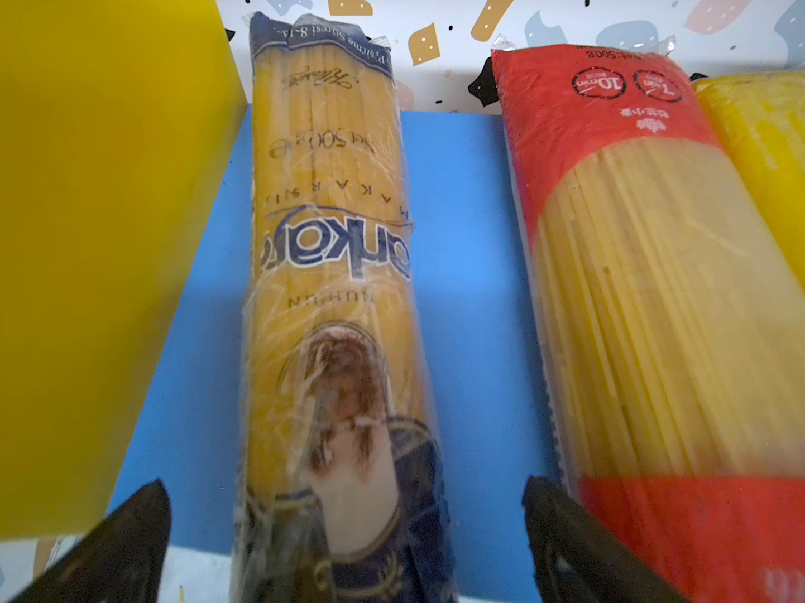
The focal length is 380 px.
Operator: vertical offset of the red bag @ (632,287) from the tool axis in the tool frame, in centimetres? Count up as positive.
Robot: 3.5
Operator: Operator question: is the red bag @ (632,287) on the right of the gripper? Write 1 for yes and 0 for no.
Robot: 1
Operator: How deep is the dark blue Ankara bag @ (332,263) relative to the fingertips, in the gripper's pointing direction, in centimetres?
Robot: 5.6
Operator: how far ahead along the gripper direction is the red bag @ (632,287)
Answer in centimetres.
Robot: 4.4
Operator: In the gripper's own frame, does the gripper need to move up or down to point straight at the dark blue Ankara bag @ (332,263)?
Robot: up
